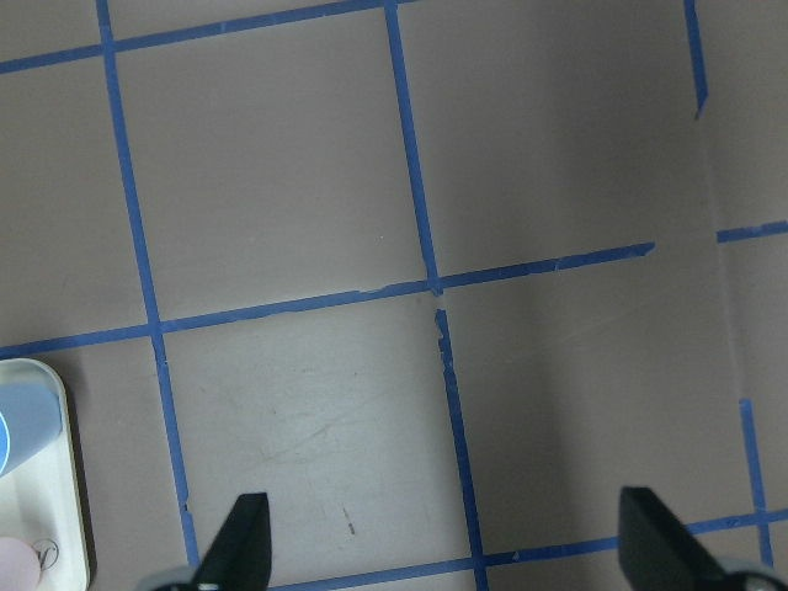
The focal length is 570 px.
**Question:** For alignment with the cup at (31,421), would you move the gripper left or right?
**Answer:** Left

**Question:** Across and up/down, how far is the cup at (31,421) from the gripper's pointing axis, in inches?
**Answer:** Left by 11.7 in, down by 2.7 in

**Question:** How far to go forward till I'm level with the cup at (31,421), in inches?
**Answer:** 10.8 in

